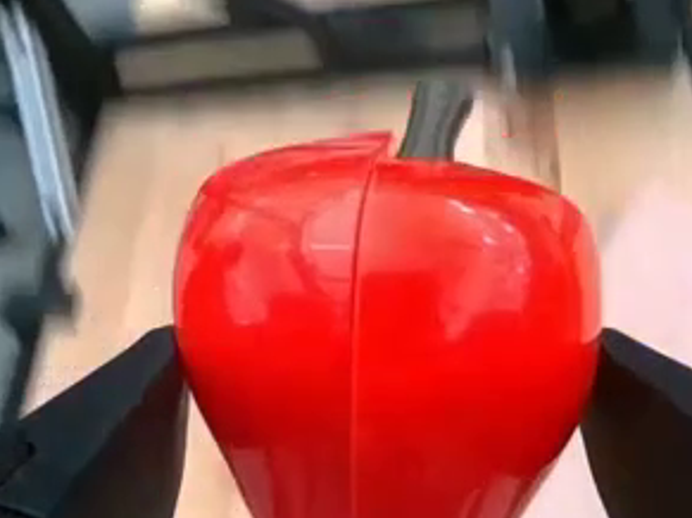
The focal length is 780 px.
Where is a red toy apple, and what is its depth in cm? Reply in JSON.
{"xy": [386, 293], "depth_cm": 8.1}
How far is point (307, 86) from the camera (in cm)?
56.7
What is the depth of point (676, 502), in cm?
8.3
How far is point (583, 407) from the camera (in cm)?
9.4
